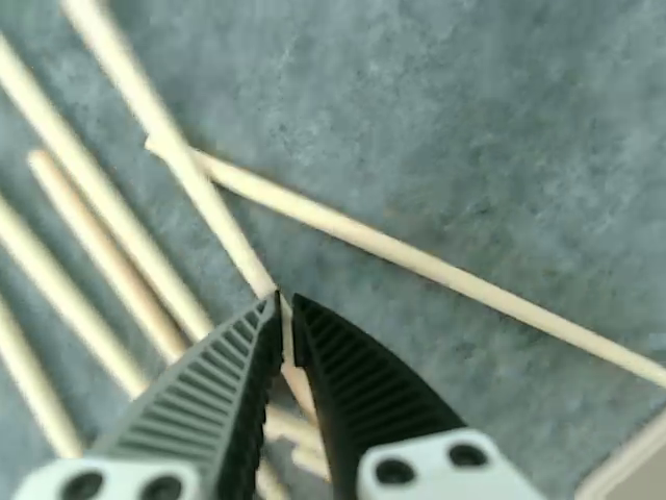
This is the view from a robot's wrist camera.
Which sits in front relative to the camera, point (476, 353) or point (185, 439)?
A. point (476, 353)
B. point (185, 439)
Answer:
B
Out of point (161, 100) and point (612, 482), which one is the farther away?
A. point (161, 100)
B. point (612, 482)
Answer:
B
If I drew a straight line from point (508, 201) to point (19, 383), how long would it be?
A. 91.9 centimetres
B. 49.5 centimetres
C. 26.7 centimetres
D. 14.4 centimetres
Answer:
D
How far does point (607, 171) lie from the point of view of this shot?
A. 8.0 centimetres
B. 5.1 centimetres
C. 12.7 centimetres
D. 3.2 centimetres
Answer:
C
Find out if point (19, 383) is farther than 7 centimetres from the camera
A. Yes
B. No
Answer:
A
If you measured straight from point (607, 171) to point (476, 353) with a ruler, what would you get?
A. 11.2 centimetres
B. 6.2 centimetres
C. 3.5 centimetres
Answer:
B
